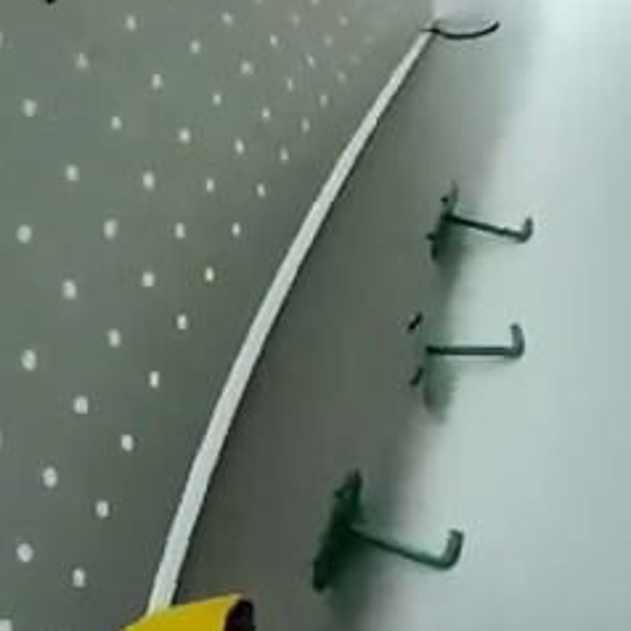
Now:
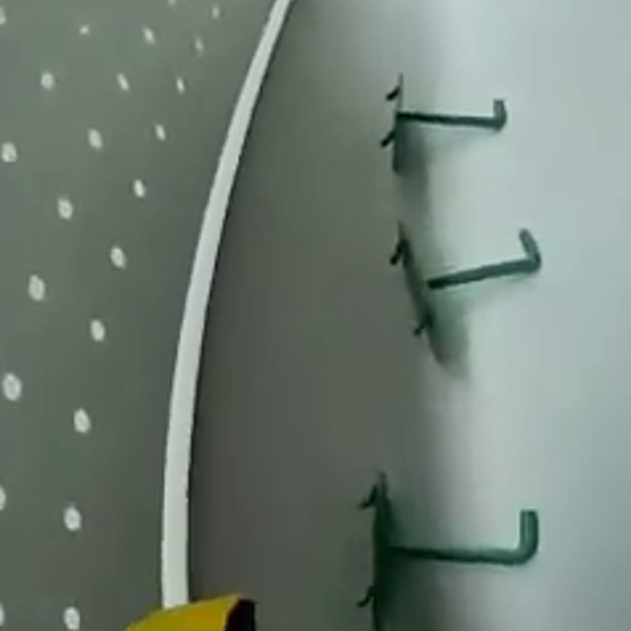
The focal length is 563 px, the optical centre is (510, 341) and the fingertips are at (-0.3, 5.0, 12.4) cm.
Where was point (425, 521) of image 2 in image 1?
[382, 521]
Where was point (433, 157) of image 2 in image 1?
[465, 255]
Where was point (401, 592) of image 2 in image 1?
[349, 568]
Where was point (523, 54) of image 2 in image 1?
[567, 177]
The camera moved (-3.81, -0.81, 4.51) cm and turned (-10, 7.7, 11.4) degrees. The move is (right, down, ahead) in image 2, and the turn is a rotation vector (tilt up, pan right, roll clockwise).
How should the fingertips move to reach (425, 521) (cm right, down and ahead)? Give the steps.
Match in image 1: (382, 521)
Lens distortion: small
Without the rotation = (382, 521) rotated by (10, -7.7, -11.4) degrees = (336, 451)
Disparity in x = 336 - 425 = -89 px
Pixels from centre = 336 - 510 = -174 px
Depth = (focal length * move right - pixels from centre * move ahead) / disparity = (563 * (-3.81) - (-174) * 4.51) / (-89) = (-2145.03 - (-784.74)) / (-89) = -1360.29 / (-89) = 15.3 cm
Right of the camera ~ -2.4 cm
Down from the camera ~ 5.1 cm
Offset = (right, down, depth) - fingertips = (-2.4, 5.1, 15.3) - (-0.3, 5.0, 12.4) = (-2.1, 0.1, 2.9) cm
Between the fingers? no
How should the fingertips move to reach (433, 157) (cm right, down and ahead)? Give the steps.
Match in image 1: (465, 255)
Lens distortion: small
Without the rotation = (465, 255) rotated by (10, -7.7, -11.4) degrees = (357, 167)
Disparity in x = 357 - 433 = -76 px
Pixels from centre = 357 - 510 = -153 px
Depth = (focal length * move right - pixels from centre * move ahead) / disparity = (563 * (-3.81) - (-153) * 4.51) / (-76) = (-2145.03 - (-690.03)) / (-76) = -1455 / (-76) = 19.1 cm
Right of the camera ~ -2.8 cm
Down from the camera ~ -6.5 cm
Offset = (right, down, depth) - fingertips = (-2.8, -6.5, 19.1) - (-0.3, 5.0, 12.4) = (-2.5, -11.5, 6.7) cm
Between the fingers? no
